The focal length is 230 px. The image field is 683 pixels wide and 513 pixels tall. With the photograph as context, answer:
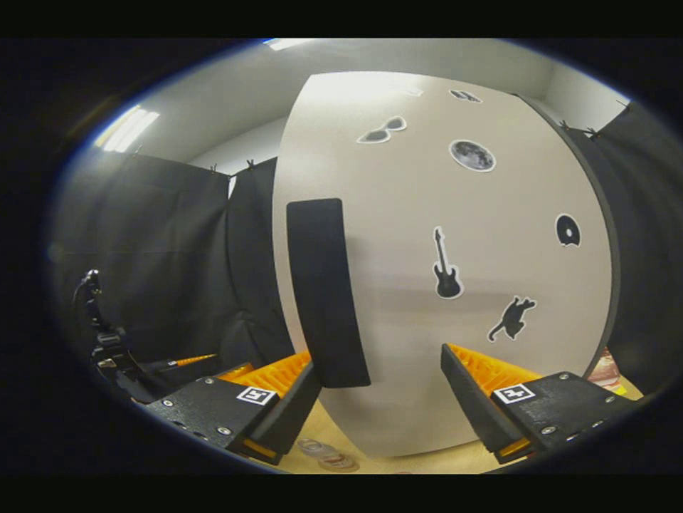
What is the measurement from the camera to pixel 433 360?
0.146 metres

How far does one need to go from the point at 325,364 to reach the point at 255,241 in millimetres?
753

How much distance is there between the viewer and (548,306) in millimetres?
137

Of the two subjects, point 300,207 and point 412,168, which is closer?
point 300,207

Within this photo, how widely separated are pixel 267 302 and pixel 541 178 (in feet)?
2.790

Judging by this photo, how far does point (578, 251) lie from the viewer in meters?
0.139

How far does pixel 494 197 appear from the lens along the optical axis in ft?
0.529

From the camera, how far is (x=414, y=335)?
15.1 centimetres

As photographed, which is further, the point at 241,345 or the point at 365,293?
the point at 241,345

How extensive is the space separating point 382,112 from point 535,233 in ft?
0.672

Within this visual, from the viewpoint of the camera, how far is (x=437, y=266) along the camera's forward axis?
0.157 m

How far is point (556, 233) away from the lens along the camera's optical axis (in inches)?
5.80

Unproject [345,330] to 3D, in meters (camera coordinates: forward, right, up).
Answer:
(0.120, 0.001, -0.047)

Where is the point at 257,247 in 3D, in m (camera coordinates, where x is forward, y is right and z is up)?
(0.794, -0.314, 0.038)

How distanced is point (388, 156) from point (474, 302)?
156 millimetres

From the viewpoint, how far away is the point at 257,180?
80.9 cm

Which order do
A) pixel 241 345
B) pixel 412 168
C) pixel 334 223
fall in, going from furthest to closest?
1. pixel 241 345
2. pixel 412 168
3. pixel 334 223

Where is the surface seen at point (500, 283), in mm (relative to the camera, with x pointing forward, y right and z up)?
(148, 128, -25)

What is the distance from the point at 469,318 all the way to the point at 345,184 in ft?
0.510

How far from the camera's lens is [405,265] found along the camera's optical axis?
16.0cm

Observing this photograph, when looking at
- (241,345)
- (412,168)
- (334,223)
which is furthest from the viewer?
(241,345)

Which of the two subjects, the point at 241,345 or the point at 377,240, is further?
the point at 241,345

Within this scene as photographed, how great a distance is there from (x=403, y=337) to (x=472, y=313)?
0.059m
